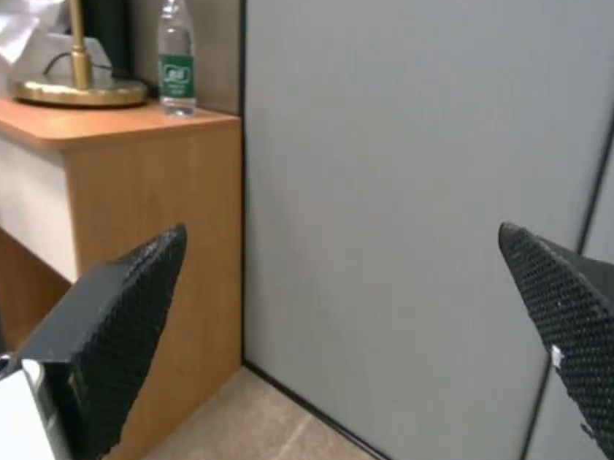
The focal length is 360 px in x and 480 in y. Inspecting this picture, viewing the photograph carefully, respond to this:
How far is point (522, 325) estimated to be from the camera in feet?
1.59

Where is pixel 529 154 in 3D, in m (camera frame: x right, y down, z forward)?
(0.274, -0.070, 0.431)

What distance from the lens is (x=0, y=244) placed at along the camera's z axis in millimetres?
719

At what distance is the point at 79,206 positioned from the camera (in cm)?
45.5

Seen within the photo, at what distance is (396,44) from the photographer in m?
0.49

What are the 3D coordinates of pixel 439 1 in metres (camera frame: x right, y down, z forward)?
(0.168, -0.217, 0.444)

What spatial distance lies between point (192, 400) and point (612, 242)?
702 millimetres

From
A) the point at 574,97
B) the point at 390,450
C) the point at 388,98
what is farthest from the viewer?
the point at 390,450

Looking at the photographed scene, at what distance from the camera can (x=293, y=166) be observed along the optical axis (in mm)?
634

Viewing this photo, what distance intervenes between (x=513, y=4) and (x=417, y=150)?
171 millimetres

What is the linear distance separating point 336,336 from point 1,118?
22.22 inches

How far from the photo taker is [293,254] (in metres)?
0.68

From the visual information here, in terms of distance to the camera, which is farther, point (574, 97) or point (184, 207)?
point (184, 207)

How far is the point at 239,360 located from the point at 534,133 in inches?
26.26

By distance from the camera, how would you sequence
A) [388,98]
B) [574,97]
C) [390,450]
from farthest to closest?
[390,450] > [388,98] > [574,97]

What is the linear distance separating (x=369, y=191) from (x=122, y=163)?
363 mm

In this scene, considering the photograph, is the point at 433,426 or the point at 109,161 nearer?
the point at 109,161

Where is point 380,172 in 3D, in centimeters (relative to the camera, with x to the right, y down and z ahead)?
(11.3, -6.7, 54.7)

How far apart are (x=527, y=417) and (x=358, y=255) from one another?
12.08 inches

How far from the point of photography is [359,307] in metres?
0.63

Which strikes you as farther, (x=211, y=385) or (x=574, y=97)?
(x=211, y=385)

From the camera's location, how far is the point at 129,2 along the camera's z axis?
78.9 cm

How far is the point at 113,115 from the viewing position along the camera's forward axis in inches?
22.79
